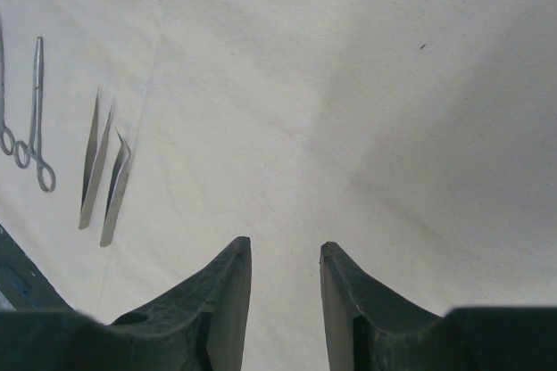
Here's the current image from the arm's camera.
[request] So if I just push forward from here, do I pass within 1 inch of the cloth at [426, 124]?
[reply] no
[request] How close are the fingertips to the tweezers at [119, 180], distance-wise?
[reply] 8.3 inches
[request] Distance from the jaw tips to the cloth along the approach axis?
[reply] 2.3 inches
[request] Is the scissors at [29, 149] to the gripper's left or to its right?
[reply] left
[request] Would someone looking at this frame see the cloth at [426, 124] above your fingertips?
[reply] yes
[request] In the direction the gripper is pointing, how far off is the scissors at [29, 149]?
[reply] 7.7 inches
